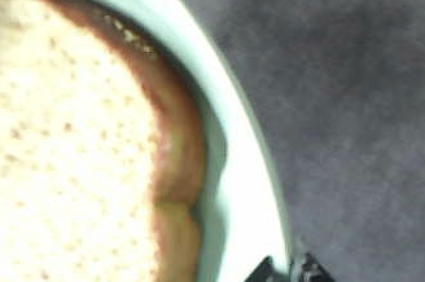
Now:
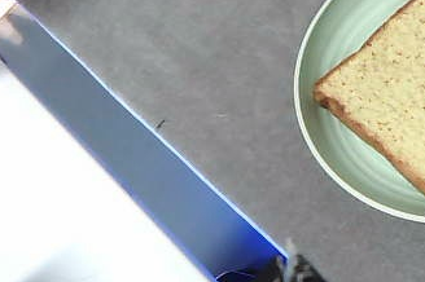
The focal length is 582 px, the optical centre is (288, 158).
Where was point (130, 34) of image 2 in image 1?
hidden
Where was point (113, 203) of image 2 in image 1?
out of view
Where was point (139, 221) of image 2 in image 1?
out of view
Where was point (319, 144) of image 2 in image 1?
out of view
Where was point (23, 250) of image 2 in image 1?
out of view
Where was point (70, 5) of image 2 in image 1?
out of view
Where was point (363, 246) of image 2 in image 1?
out of view
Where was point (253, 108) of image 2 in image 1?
out of view
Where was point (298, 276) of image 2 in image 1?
on the gripper
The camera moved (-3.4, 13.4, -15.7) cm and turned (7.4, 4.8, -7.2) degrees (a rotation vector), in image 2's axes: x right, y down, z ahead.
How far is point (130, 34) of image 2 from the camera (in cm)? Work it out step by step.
Match in image 1: hidden, so can't triangulate
Depth ≈ 47.8 cm
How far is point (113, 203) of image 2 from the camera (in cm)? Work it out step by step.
Match in image 1: out of view, so can't triangulate
Depth ≈ 42.6 cm
